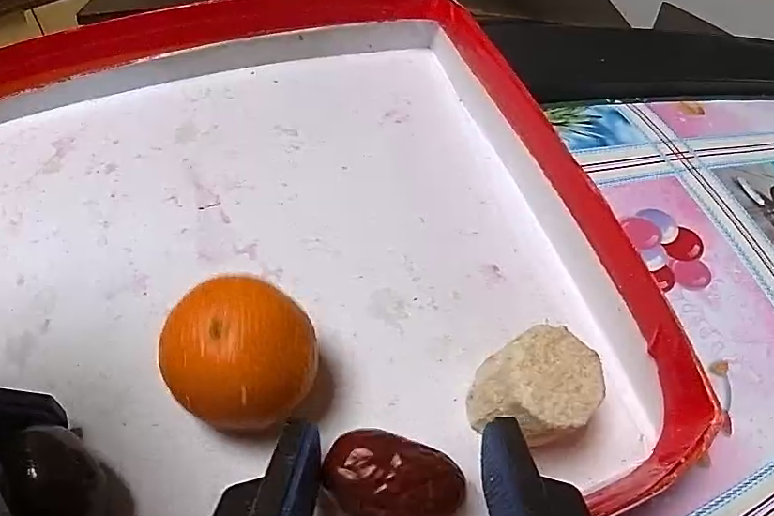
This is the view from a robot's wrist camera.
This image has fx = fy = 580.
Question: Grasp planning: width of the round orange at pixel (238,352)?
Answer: Looks like 37 mm.

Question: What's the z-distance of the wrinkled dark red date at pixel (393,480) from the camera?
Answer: I'd estimate 117 mm.

